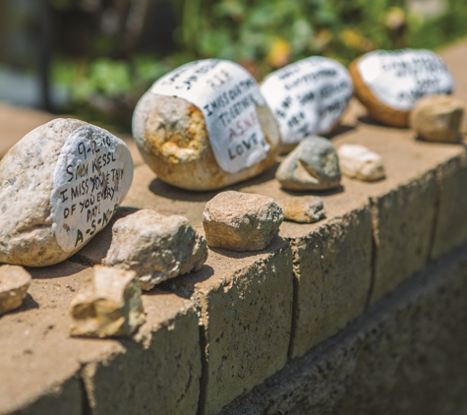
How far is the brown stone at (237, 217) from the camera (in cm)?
76.6
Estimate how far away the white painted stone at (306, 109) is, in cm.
99.8
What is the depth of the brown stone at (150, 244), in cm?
71.5
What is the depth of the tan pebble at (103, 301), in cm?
67.4
